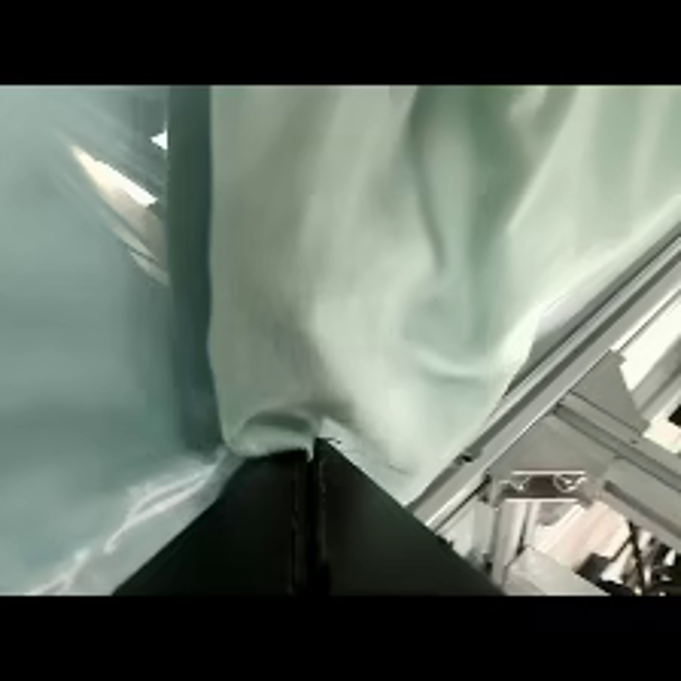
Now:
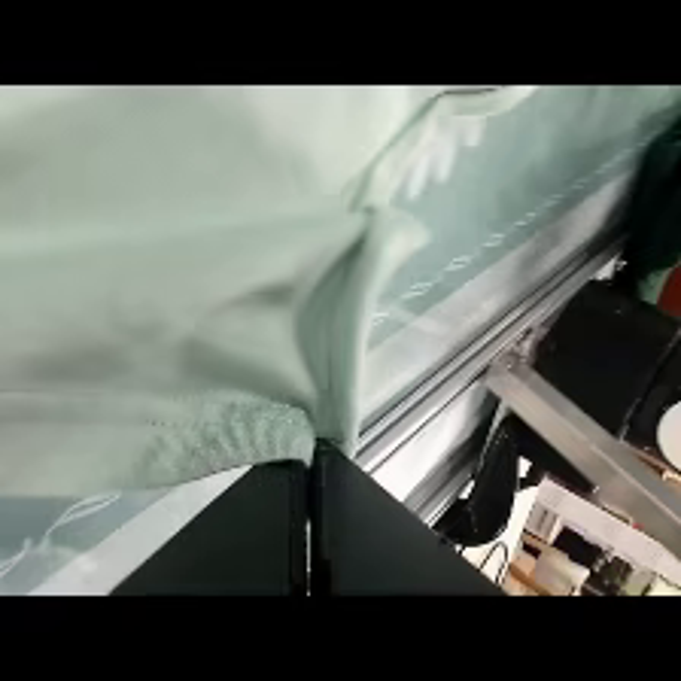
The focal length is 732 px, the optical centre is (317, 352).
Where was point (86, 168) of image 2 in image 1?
out of view
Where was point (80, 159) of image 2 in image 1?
out of view
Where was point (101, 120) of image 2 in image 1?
out of view
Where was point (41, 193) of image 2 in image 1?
out of view
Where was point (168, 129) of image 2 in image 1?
out of view
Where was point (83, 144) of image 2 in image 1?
out of view
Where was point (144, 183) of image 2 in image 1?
out of view
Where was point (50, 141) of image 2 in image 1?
out of view
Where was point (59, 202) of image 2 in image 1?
out of view
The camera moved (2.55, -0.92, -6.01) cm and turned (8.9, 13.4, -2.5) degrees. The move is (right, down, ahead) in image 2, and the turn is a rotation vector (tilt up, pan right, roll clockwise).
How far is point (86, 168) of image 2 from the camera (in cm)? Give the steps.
Same point in image 1: out of view, so can't triangulate
Depth by eye ≈ 16.5 cm
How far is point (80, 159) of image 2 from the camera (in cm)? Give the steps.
Same point in image 1: out of view, so can't triangulate
Depth by eye ≈ 16.2 cm
